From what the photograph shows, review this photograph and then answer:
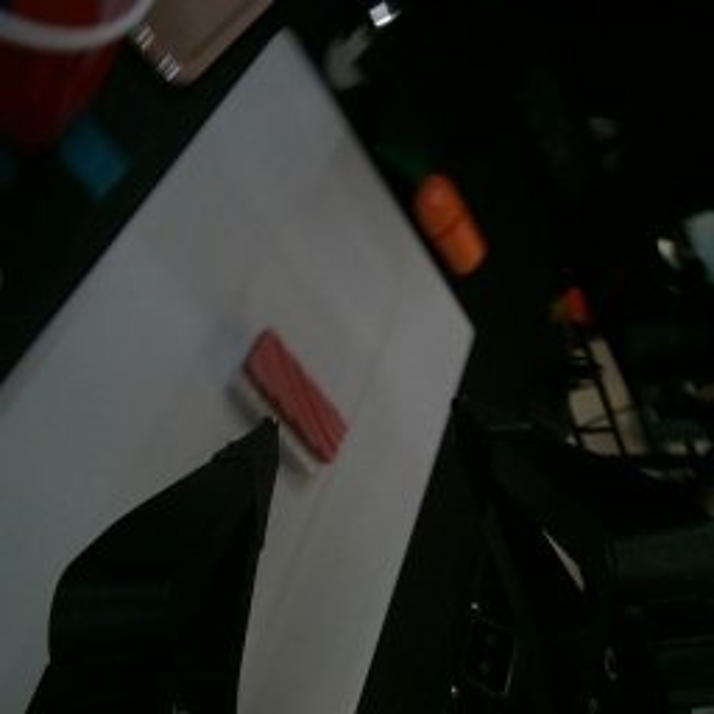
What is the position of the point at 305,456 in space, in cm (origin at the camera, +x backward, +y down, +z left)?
(-28.3, 4.6, 2.9)

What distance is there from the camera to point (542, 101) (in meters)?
0.591

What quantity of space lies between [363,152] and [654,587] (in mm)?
345

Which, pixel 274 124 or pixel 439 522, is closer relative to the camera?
pixel 274 124

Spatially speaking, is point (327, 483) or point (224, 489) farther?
point (327, 483)

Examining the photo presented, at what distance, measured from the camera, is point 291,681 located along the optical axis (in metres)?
0.283

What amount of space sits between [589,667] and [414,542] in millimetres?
290

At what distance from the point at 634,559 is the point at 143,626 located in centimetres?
8.1

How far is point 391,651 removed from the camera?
0.336 metres

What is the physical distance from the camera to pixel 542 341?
1.718 feet

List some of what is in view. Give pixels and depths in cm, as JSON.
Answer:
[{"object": "sushi", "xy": [294, 397], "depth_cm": 27.3}, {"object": "white board", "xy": [165, 363], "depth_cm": 25.6}]

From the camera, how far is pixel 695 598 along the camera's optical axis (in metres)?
0.072

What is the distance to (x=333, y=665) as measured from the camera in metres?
0.303

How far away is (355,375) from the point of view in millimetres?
342

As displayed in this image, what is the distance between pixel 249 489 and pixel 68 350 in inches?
6.64

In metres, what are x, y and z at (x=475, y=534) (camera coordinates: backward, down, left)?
(-0.412, 0.123, -0.120)

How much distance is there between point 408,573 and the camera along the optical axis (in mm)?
355
